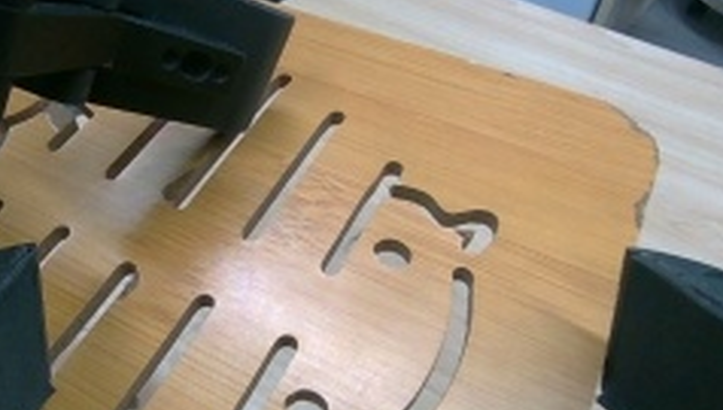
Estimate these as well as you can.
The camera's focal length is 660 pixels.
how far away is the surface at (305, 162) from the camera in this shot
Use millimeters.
116

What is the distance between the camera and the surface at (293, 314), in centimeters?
9.5

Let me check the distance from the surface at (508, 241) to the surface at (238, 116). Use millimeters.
47

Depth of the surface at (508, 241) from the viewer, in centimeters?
10.5

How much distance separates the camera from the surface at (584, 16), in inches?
61.5

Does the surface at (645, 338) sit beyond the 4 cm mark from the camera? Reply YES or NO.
YES

